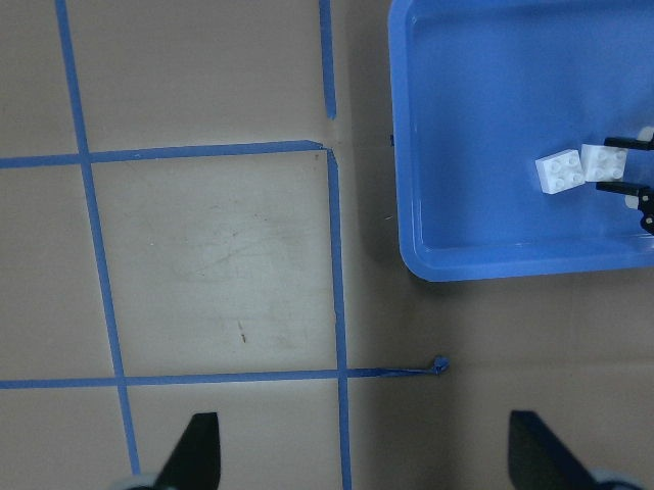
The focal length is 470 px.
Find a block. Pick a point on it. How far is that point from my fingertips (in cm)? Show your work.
Where the fingertips would meet: pixel (366, 416), depth ≈ 16.0 cm
Block: pixel (559, 168), depth ≈ 42.9 cm
Ahead = object depth − fingertip depth = 42.9 − 16.0 = 26.9 cm
Right of the fingertips ≈ 19.6 cm
Down from the fingertips ≈ -12.8 cm
Total distance = √(ahead² + right² + down²) = √(26.9² + 19.6² + (-12.8)²) = 35.7 cm
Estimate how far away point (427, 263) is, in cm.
44.6
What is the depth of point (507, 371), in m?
0.498
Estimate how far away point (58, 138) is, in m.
0.455
